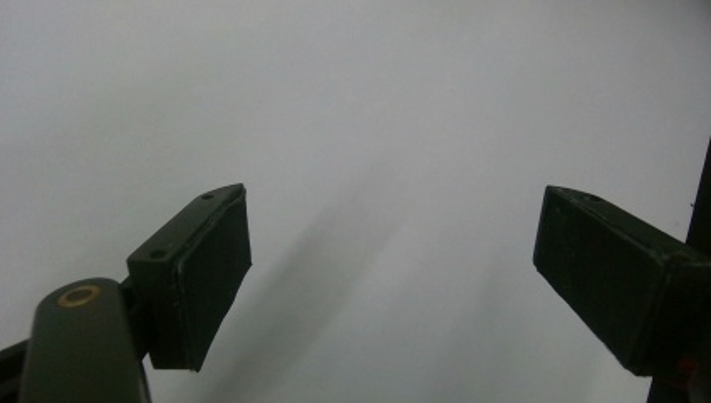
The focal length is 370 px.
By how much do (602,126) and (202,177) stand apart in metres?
0.217

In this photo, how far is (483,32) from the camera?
0.707 feet

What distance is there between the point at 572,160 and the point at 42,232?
241mm

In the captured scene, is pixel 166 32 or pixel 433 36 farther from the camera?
pixel 433 36

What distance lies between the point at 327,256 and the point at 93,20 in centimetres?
15.1

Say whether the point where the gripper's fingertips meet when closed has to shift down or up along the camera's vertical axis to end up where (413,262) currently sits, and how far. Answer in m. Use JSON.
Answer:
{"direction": "down", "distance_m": 0.024}

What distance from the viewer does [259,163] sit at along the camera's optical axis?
15.7cm

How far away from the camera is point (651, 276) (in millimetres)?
65

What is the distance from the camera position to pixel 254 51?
0.177 m

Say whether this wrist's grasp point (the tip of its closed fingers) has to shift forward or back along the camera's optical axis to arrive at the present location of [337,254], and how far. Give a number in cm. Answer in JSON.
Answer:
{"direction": "forward", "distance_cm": 3.9}

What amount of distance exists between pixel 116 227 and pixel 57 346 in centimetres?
9.8

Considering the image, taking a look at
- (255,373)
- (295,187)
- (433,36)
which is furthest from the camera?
(433,36)

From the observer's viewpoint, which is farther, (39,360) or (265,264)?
(265,264)

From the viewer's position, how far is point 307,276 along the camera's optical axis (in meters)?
0.145

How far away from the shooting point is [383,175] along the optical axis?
0.168 m

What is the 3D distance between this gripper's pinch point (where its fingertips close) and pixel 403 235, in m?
0.051

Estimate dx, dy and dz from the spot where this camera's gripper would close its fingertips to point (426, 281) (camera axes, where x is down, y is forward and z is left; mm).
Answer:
(32, 43, -20)

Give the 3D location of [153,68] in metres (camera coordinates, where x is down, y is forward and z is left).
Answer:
(-0.060, 0.162, 0.091)

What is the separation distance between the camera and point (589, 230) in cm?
8.0

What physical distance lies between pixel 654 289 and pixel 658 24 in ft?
0.928

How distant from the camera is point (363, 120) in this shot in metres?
0.176

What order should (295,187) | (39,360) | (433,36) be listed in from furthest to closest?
(433,36), (295,187), (39,360)

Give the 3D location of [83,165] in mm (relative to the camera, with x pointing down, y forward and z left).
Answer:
(-14, 141, 106)

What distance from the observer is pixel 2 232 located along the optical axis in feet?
0.416

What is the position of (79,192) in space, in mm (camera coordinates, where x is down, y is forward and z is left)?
(-4, 137, 105)

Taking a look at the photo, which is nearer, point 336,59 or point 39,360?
point 39,360

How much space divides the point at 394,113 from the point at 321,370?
0.397 ft
